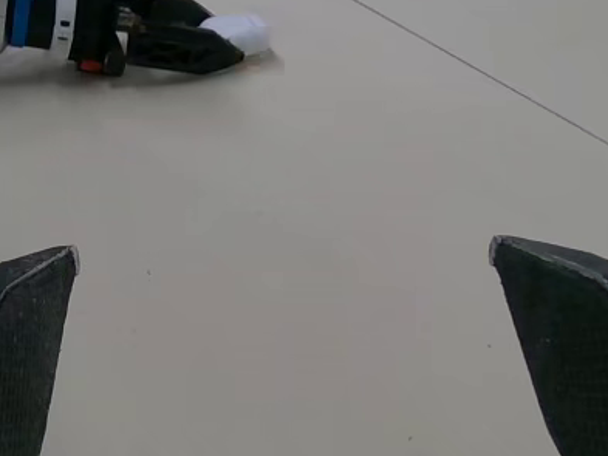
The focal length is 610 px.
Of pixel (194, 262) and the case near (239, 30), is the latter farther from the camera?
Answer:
Yes.
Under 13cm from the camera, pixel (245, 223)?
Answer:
No.
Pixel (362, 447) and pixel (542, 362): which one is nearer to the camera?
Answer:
Pixel (542, 362).
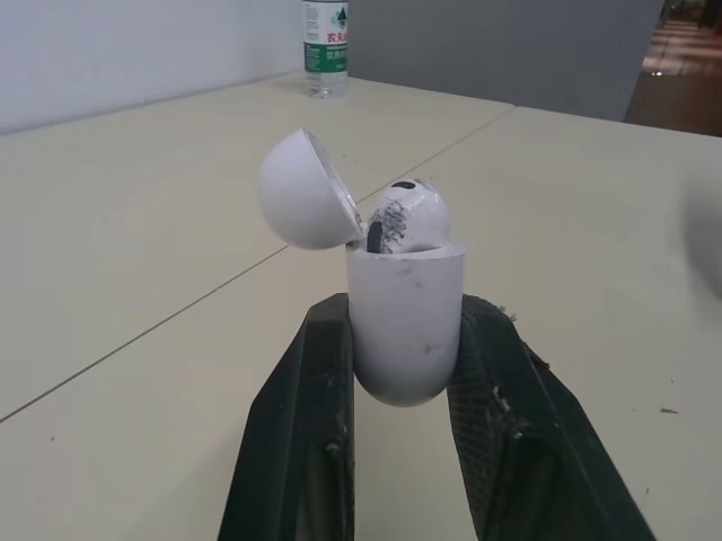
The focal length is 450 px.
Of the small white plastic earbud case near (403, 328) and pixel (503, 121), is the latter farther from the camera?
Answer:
Yes.
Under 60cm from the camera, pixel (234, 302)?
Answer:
Yes.
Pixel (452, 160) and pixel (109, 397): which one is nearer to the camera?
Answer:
Pixel (109, 397).
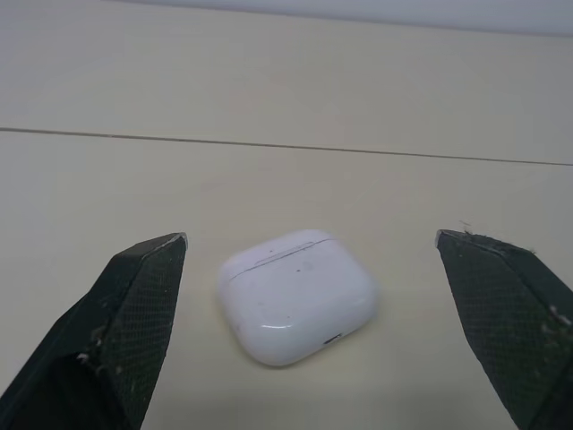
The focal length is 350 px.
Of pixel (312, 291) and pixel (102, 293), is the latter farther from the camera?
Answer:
No.
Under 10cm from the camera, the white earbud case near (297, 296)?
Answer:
No.
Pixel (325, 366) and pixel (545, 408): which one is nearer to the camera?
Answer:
Pixel (545, 408).
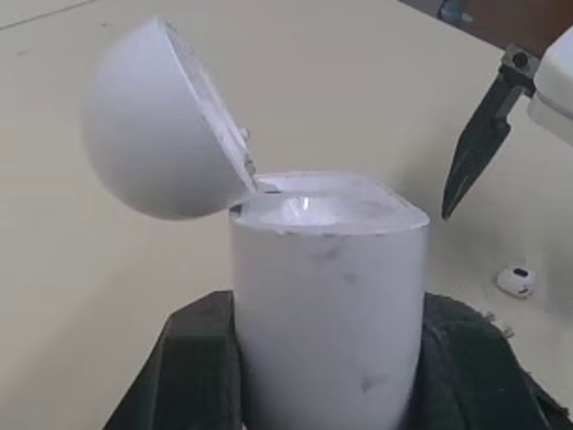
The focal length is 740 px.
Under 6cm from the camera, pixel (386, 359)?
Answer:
No.
